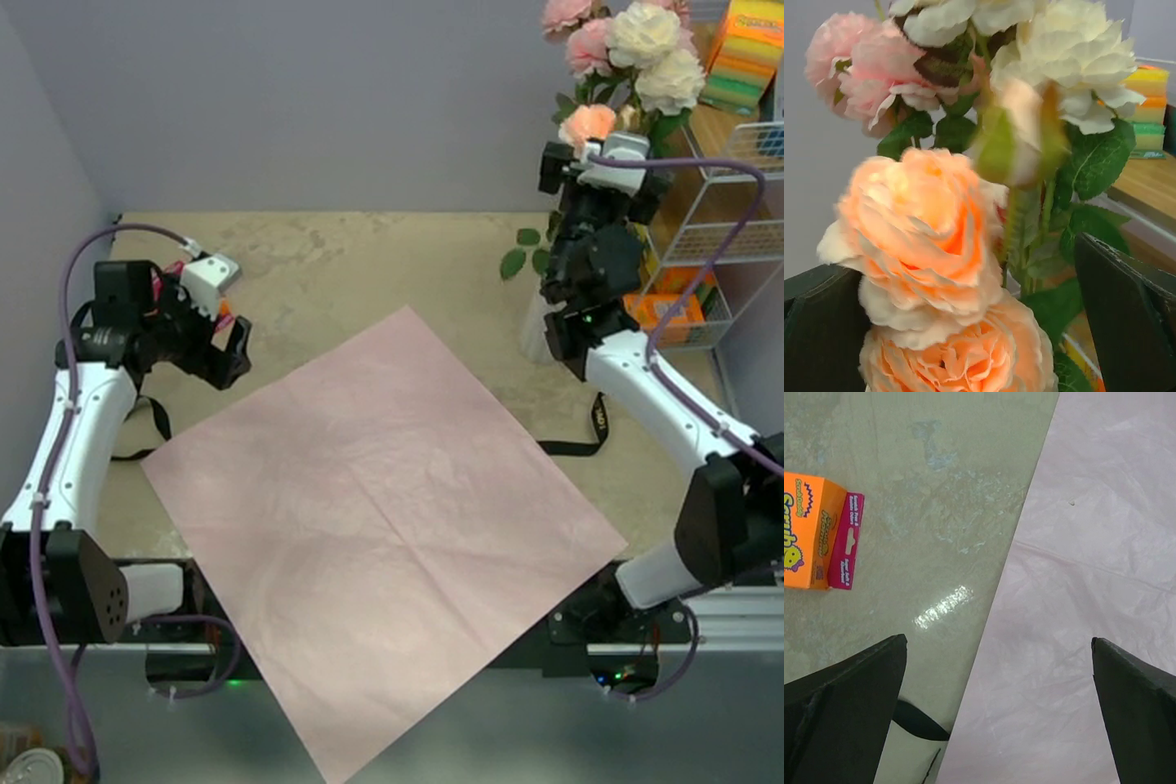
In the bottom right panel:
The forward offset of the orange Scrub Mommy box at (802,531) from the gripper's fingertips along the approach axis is 15.1 cm.
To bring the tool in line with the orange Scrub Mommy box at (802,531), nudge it left.
